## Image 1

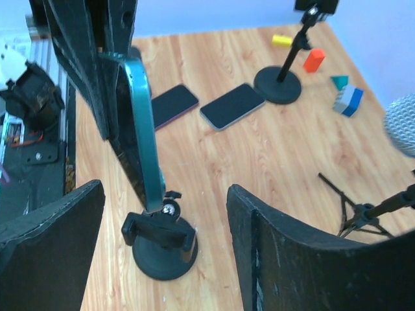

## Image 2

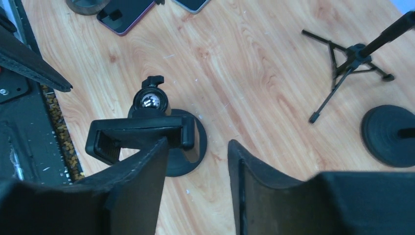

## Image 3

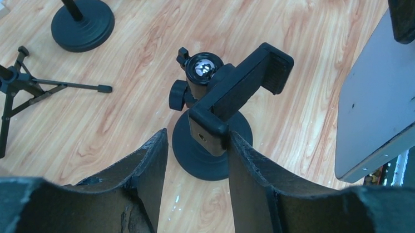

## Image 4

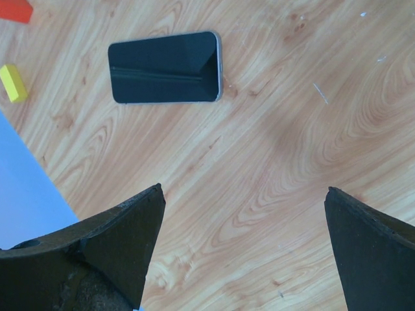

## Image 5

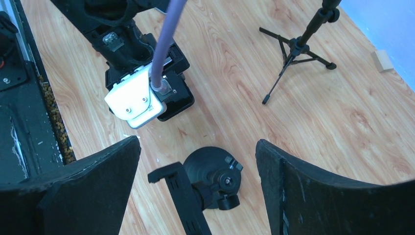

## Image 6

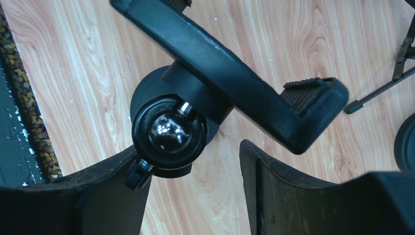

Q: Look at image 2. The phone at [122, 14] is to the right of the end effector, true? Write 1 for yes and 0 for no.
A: 0
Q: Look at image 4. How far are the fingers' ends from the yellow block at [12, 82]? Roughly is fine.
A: 0.45 m
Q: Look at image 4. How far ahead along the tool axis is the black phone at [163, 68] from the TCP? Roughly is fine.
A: 0.19 m
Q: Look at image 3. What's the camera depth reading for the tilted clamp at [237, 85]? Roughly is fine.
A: 0.14 m
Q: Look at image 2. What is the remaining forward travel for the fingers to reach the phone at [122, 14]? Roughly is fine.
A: 0.33 m
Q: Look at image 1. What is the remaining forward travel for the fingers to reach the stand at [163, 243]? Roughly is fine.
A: 0.03 m
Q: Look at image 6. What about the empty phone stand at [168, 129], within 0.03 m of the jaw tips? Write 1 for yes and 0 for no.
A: 0
